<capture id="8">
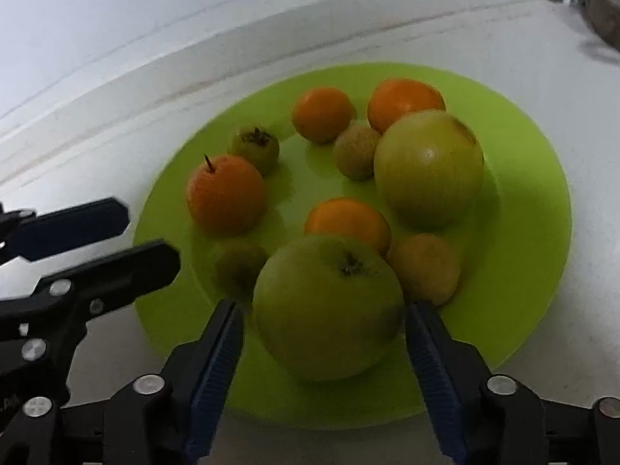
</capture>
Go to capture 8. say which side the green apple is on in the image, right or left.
right
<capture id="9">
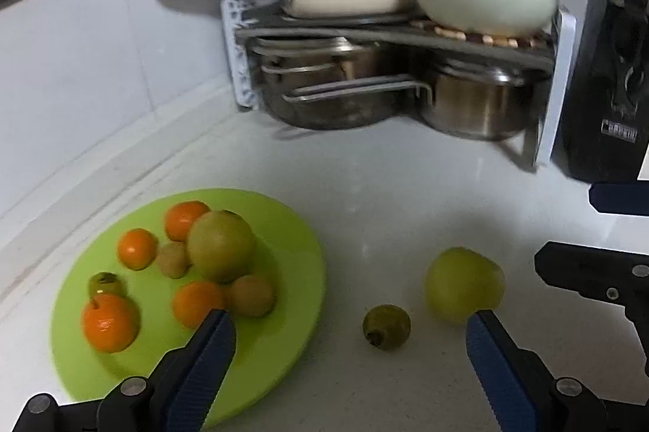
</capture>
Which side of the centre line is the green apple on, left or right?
right
